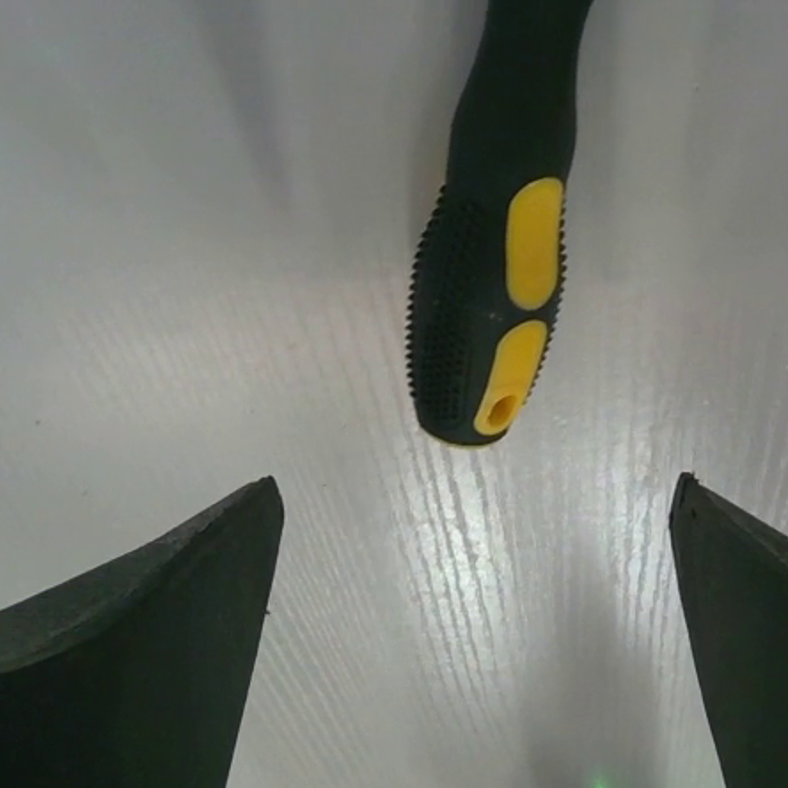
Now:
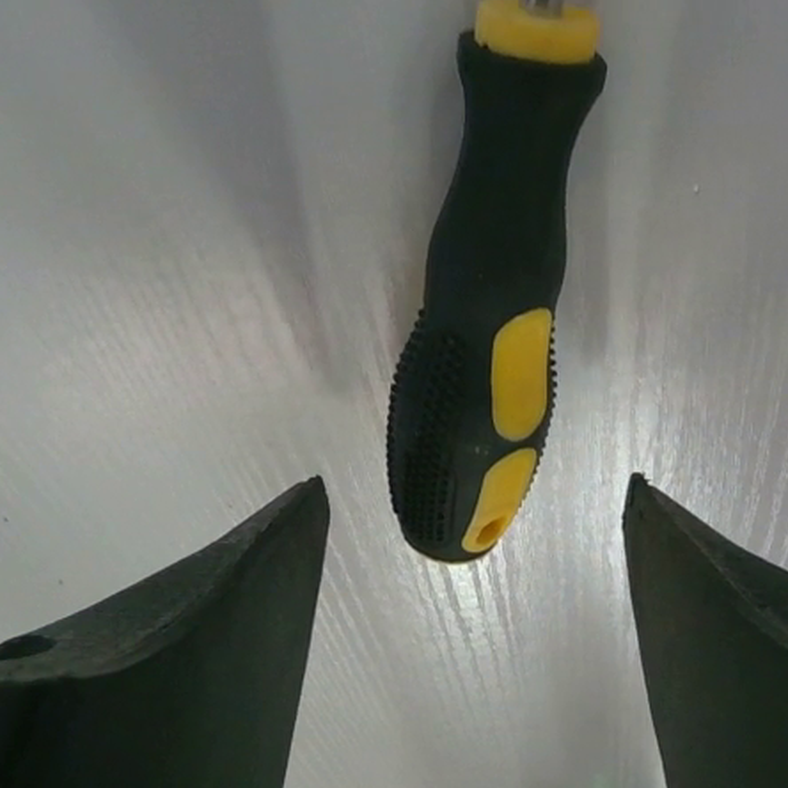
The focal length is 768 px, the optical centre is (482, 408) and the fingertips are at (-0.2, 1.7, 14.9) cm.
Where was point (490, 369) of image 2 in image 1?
[505, 234]
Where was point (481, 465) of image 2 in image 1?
[495, 333]
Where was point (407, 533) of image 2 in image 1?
[423, 416]
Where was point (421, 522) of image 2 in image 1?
[438, 398]
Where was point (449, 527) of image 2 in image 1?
[463, 403]
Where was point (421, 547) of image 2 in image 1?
[436, 429]
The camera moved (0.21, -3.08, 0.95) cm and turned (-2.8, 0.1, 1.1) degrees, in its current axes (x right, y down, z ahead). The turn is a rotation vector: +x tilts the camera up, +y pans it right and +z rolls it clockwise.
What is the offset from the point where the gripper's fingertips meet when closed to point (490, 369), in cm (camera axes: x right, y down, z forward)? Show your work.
Match in image 1: (505, 234)
Lens distortion: small
Without the rotation = (505, 234) rotated by (2.8, -0.1, -1.1) degrees = (500, 194)
Disparity in y = 194 - 369 = -175 px
Pixels from centre = 194 - 408 = -214 px
Depth = (focal length * move down - pixels from centre * move ahead) / disparity = (768 * (-3.08) - (-214) * 0.95) / (-175) = (-2365.44 - (-203.3)) / (-175) = -2162.14 / (-175) = 12.4 cm
Right of the camera = (x - centre x) * depth / focal length = (490 - 482) * 12.4 / 768 = 0.1 cm
Down from the camera = (y - centre y) * depth / focal length = (369 - 408) * 12.4 / 768 = -0.6 cm
Offset = (right, down, depth) - fingertips = (0.1, -0.6, 12.4) - (-0.2, 1.7, 14.9) = (0.3, -2.3, -2.5) cm
Between the fingers? no
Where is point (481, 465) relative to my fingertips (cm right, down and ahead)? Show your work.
Match in image 1: (495, 333)
Lens distortion: small
Without the rotation = (495, 333) rotated by (2.8, -0.1, -1.1) degrees = (492, 295)
Disparity in y = 295 - 465 = -170 px
Pixels from centre = 295 - 408 = -113 px
Depth = (focal length * move down - pixels from centre * move ahead) / disparity = (768 * (-3.08) - (-113) * 0.95) / (-170) = (-2365.44 - (-107.35)) / (-170) = -2258.09 / (-170) = 13.3 cm
Right of the camera = (x - centre x) * depth / focal length = (481 - 482) * 13.3 / 768 = 0.0 cm
Down from the camera = (y - centre y) * depth / focal length = (465 - 408) * 13.3 / 768 = 1.0 cm
Offset = (right, down, depth) - fingertips = (0.0, 1.0, 13.3) - (-0.2, 1.7, 14.9) = (0.2, -0.7, -1.6) cm
Between the fingers? maybe
